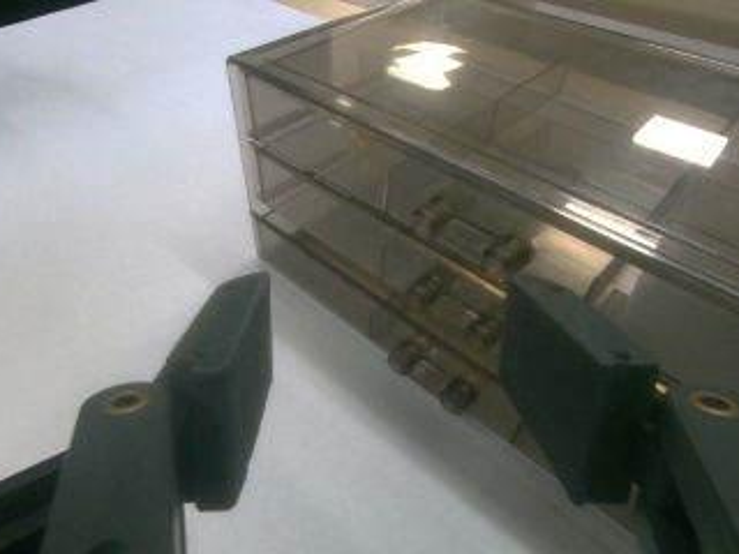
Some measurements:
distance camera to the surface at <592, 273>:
136 millimeters
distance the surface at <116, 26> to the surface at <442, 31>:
393 millimeters
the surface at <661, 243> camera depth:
124 millimeters
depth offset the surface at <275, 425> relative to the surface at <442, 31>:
-62 millimeters
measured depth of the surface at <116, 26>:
491 millimeters
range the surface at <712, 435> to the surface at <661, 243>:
72 millimeters
